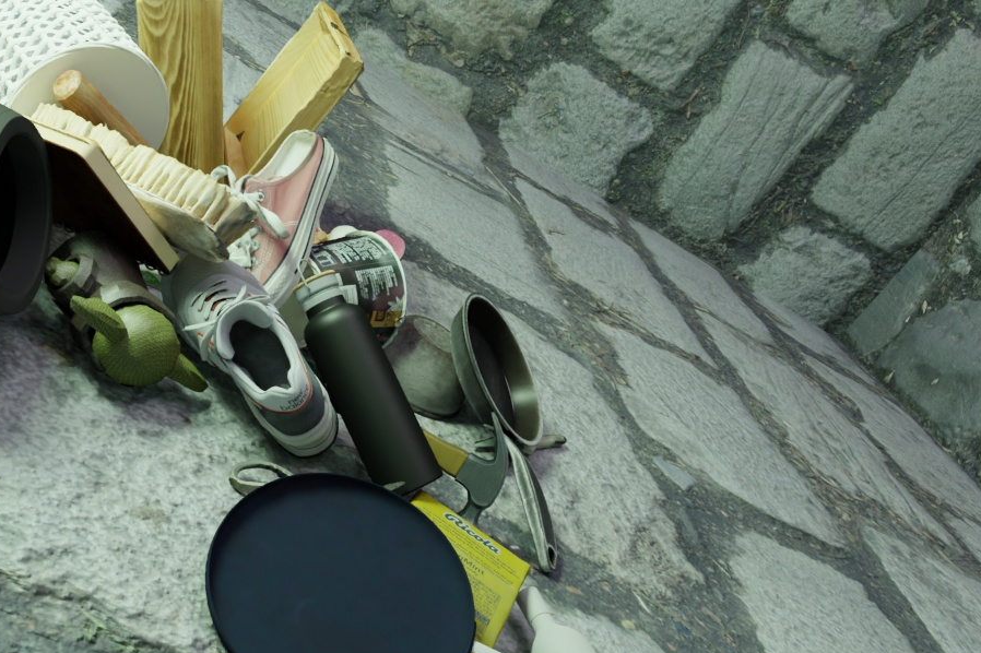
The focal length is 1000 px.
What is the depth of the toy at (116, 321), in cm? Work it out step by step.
Edge pixels: (85, 233), (189, 389)
Actual span parallel to the image plane ≈ 16.1 cm
Span in the image = √((189 − 85)² + (389 − 233)²) = 187 px
Distance = focal length × actual span / span in the image = 1000 × 16.1 / 187 = 86.1 cm
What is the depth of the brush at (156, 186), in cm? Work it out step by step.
Edge pixels: (38, 106), (237, 239)
Actual span parallel to the image plane ≈ 22.0 cm
Span in the image = √((237 − 38)² + (239 − 106)²) = 239 px
Distance = focal length × actual span / span in the image = 1000 × 22.0 / 239 = 92.1 cm
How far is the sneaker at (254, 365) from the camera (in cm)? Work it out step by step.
Edge pixels: (178, 263), (336, 439)
Actual span parallel to the image plane ≈ 20.8 cm
Span in the image = √((336 − 178)² + (439 − 263)²) = 237 px
Distance = focal length × actual span / span in the image = 1000 × 20.8 / 237 = 87.8 cm
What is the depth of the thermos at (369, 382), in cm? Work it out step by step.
Edge pixels: (311, 276), (414, 493)
Actual span parallel to the image plane ≈ 21.7 cm
Span in the image = √((414 − 311)² + (493 − 276)²) = 240 px
Distance = focal length × actual span / span in the image = 1000 × 21.7 / 240 = 90.4 cm
